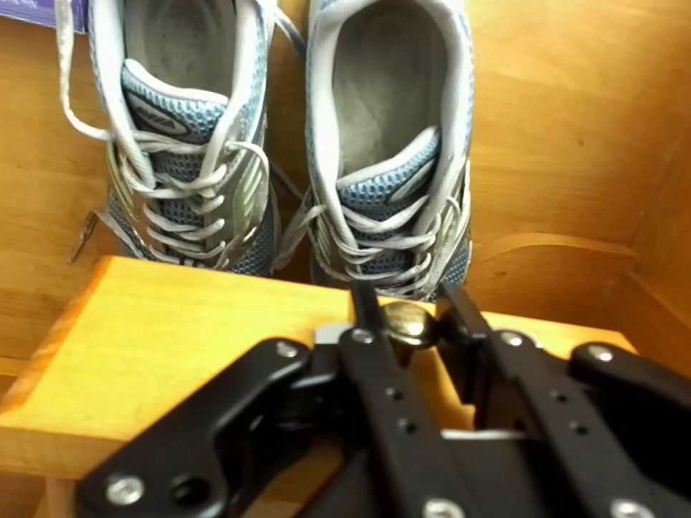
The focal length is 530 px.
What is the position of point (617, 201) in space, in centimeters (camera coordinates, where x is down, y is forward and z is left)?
(-3.9, 37.7, -18.6)

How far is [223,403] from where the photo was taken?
3.93 inches

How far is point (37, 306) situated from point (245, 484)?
342 mm

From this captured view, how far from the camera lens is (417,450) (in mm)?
83

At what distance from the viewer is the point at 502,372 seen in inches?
4.46

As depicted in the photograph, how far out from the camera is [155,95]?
20.9 centimetres

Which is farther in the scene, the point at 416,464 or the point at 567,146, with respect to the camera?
the point at 567,146

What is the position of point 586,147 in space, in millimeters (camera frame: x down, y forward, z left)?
(-73, 357, -157)

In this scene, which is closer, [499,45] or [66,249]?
[499,45]

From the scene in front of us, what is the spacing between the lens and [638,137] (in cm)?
35.7

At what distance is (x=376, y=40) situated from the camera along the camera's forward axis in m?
0.266

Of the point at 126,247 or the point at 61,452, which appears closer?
the point at 61,452

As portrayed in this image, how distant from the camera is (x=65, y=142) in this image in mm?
320

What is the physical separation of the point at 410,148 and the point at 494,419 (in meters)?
0.146

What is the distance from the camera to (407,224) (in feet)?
0.850

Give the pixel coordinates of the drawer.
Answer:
[188, 317]

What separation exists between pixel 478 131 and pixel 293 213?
0.426 feet

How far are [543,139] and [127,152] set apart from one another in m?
0.259
